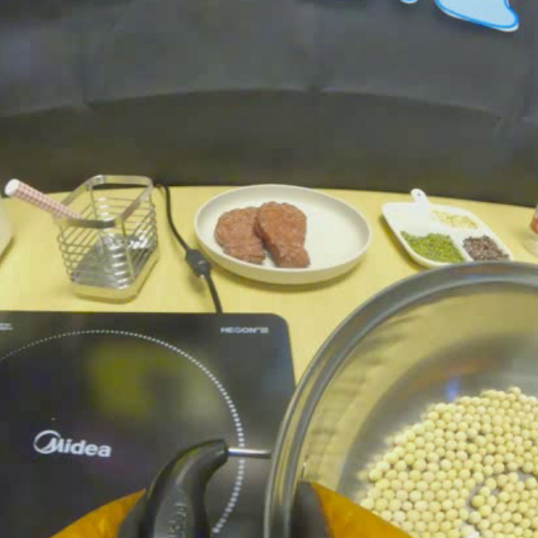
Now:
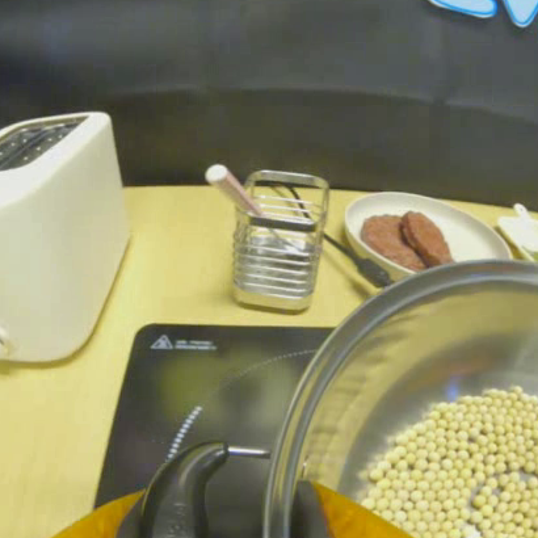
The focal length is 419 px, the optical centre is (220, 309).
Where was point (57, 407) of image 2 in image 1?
out of view
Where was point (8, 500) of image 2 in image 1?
out of view
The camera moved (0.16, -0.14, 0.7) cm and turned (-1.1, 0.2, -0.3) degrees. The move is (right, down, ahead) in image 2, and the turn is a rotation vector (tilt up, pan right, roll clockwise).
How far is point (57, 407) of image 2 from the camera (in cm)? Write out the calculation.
In image 1: out of view, so can't triangulate
Depth ~ 28.5 cm
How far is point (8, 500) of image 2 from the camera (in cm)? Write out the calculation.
In image 1: out of view, so can't triangulate
Depth ~ 22.7 cm
